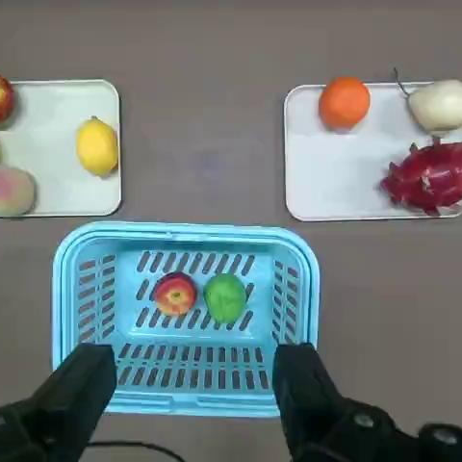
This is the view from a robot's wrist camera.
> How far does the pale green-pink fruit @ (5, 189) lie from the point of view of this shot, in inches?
The pale green-pink fruit @ (5, 189) sits about 22.0 inches away.
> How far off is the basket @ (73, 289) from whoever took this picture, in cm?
The basket @ (73, 289) sits about 46.1 centimetres away.
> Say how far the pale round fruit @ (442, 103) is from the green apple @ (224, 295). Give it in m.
Just about 0.430 metres.
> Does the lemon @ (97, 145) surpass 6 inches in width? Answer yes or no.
no
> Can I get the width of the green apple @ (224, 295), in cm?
Somewhere near 6.5 centimetres.
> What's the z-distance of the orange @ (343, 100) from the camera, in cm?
Roughly 53.9 centimetres from the viewpoint.
